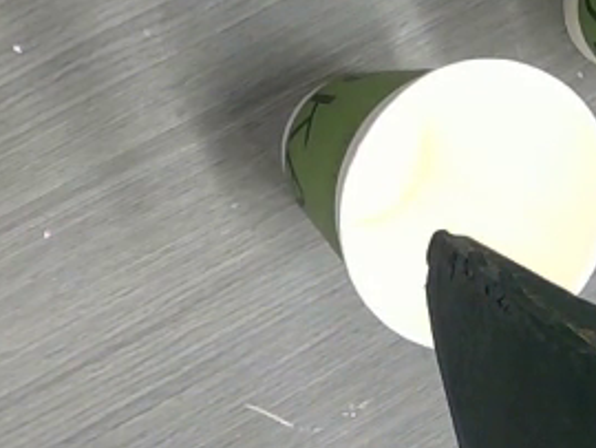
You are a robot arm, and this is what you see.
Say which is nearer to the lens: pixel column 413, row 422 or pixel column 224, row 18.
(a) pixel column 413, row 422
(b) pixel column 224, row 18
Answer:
(b)
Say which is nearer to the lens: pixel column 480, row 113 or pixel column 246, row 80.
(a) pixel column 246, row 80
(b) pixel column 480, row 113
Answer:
(b)
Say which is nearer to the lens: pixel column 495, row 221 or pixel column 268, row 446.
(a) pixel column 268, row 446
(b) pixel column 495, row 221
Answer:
(b)
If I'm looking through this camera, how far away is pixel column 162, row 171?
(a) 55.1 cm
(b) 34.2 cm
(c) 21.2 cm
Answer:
(b)
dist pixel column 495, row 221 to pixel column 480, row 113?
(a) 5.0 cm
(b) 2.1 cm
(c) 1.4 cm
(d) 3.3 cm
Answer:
(d)
